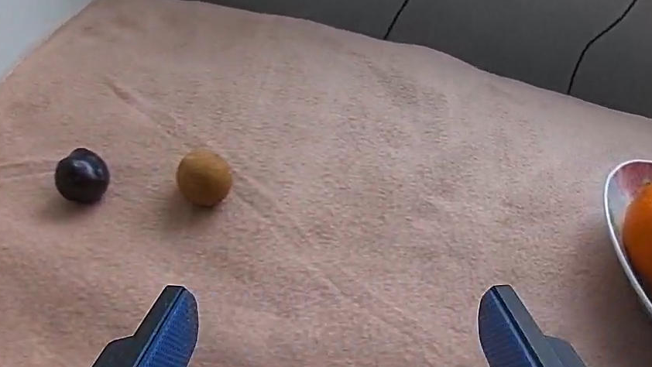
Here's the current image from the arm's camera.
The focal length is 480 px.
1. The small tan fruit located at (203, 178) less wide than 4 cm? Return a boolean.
True
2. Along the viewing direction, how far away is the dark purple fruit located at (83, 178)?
The dark purple fruit located at (83, 178) sits about 20 cm away.
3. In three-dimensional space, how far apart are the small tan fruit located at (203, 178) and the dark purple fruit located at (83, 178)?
The distance is about 6 cm.
